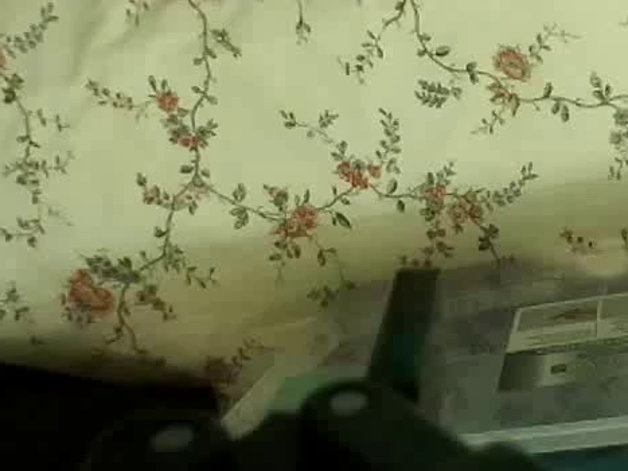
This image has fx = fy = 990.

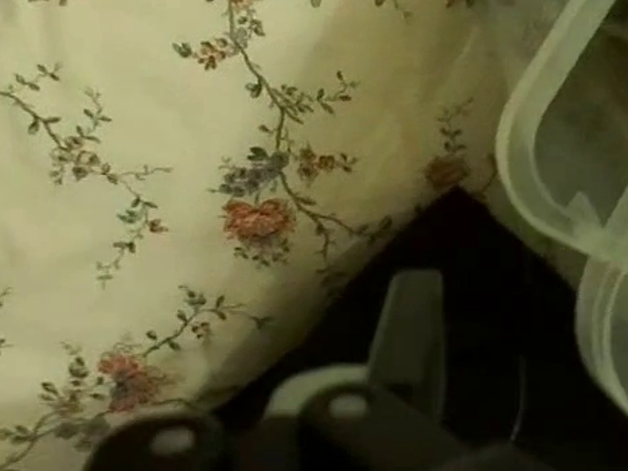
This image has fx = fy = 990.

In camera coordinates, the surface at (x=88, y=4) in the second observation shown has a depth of 20.4 in.
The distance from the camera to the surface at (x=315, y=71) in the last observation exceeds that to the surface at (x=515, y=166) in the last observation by 9.1 in.
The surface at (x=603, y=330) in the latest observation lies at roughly 10.1 in from the camera.
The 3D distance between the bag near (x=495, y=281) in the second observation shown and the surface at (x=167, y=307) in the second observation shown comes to 7.4 in.
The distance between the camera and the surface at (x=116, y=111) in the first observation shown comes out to 28.1 in.
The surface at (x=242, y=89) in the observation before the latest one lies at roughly 27.0 in from the camera.
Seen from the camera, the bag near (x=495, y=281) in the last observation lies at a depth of 19.7 in.
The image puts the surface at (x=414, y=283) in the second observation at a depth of 5.9 in.
